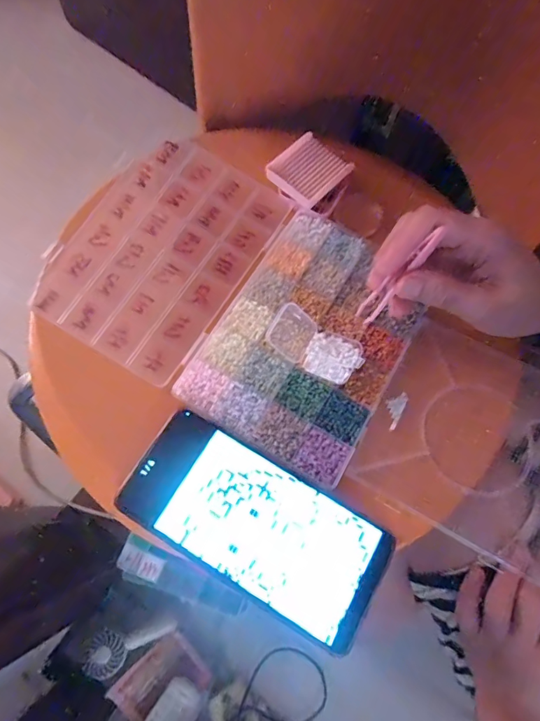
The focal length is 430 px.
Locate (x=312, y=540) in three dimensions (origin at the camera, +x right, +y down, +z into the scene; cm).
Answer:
(2.7, 11.2, 26.8)

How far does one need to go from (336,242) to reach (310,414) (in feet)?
0.471

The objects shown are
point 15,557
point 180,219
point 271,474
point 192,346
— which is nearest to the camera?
point 271,474

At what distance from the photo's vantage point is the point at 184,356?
309mm

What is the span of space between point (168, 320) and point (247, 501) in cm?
14.2

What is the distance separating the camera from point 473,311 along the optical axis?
27.0 centimetres

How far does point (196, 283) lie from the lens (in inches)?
12.95

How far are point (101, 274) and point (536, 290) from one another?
30.1 centimetres

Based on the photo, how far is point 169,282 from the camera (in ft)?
1.079

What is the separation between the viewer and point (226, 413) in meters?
0.297

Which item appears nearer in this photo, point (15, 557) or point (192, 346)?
point (192, 346)

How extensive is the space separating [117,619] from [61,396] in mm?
422

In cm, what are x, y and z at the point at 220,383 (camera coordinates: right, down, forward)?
(-3.5, 1.7, 30.3)

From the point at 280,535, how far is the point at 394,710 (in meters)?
0.546

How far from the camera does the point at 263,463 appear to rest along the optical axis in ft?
0.926

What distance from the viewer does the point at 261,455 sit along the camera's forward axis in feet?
0.933

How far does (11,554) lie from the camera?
0.530m

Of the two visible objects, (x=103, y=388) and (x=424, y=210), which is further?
(x=103, y=388)

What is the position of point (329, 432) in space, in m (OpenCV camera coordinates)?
(0.041, 0.050, 0.294)

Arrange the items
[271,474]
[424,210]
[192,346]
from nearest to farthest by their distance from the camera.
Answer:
[424,210] → [271,474] → [192,346]

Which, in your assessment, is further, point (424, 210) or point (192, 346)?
point (192, 346)

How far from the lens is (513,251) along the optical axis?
0.257 metres

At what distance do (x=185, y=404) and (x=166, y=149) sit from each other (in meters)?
0.218
